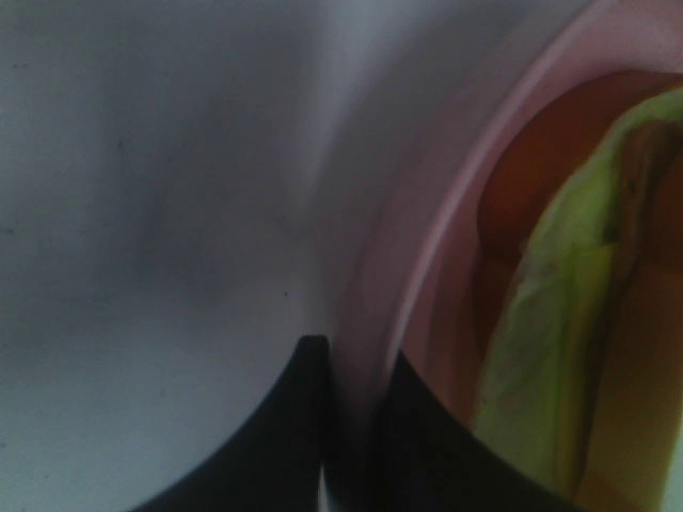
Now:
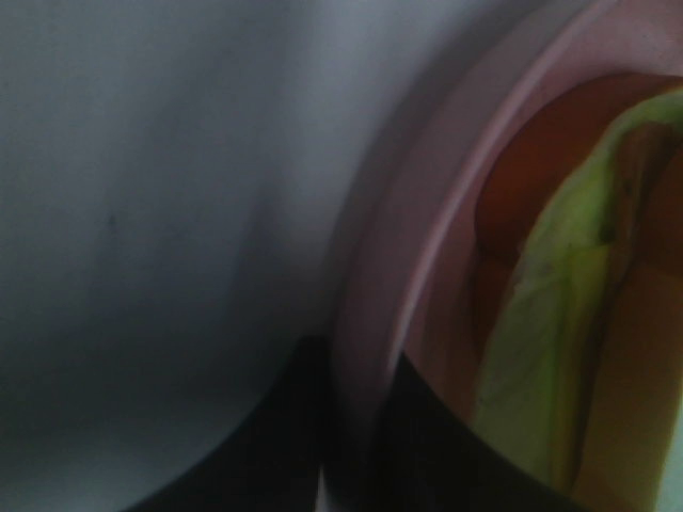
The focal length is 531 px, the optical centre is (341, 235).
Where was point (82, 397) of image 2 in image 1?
[98, 278]
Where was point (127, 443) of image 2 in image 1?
[132, 319]
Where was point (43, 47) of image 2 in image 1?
[66, 22]
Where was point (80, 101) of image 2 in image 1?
[92, 60]
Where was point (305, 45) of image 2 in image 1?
[261, 20]
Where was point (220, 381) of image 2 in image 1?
[203, 280]
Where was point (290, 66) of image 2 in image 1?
[249, 37]
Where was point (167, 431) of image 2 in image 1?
[162, 314]
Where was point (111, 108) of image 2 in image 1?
[114, 65]
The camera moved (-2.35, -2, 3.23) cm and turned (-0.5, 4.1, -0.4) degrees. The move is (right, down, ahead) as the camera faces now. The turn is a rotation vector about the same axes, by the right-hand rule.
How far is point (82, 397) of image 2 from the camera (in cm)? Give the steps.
Match in image 1: (98, 278)
Lens distortion: small
Without the rotation = (98, 278) rotated by (0.5, -4.1, 0.4) degrees = (50, 273)
Shift in y = 273 - 397 = -124 px
Pixels from centre = 273 - 235 = 38 px
Depth = (focal length * move down - pixels from centre * move ahead) / shift = (531 * (-2) - 38 * 3.23) / (-124) = (-1062 - 122.74) / (-124) = -1184.74 / (-124) = 9.6 cm
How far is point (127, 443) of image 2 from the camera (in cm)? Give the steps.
Match in image 1: (132, 319)
Lens distortion: small
Without the rotation = (132, 319) rotated by (0.5, -4.1, 0.4) degrees = (86, 315)
Shift in y = 315 - 443 = -128 px
Pixels from centre = 315 - 235 = 80 px
Depth = (focal length * move down - pixels from centre * move ahead) / shift = (531 * (-2) - 80 * 3.23) / (-128) = (-1062 - 258.4) / (-128) = -1320.4 / (-128) = 10.3 cm
